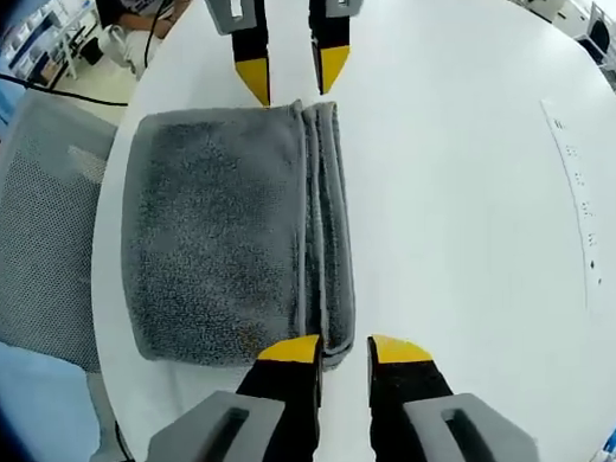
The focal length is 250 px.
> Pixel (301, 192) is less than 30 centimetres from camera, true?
Yes
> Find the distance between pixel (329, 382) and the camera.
About 16.2 centimetres from the camera.
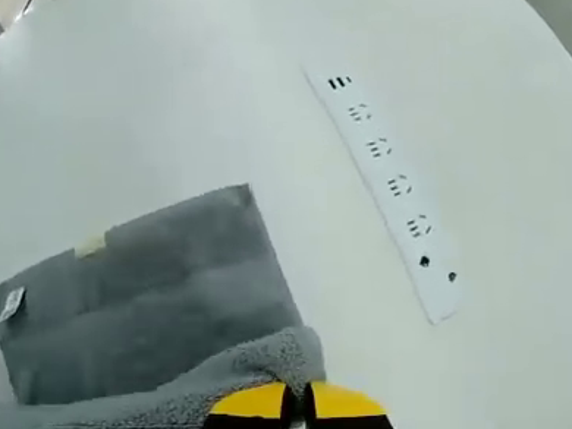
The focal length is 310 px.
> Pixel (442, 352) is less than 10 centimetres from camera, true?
No
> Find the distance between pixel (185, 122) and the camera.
About 28.5 centimetres from the camera.
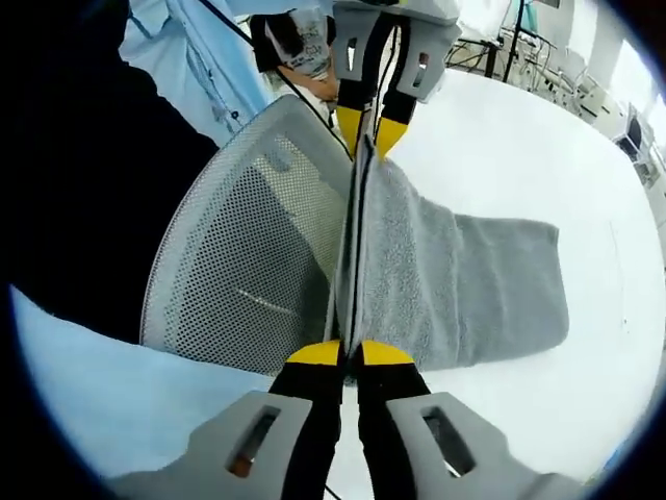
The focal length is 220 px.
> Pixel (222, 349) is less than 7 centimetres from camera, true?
No
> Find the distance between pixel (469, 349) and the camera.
About 19.1 centimetres from the camera.
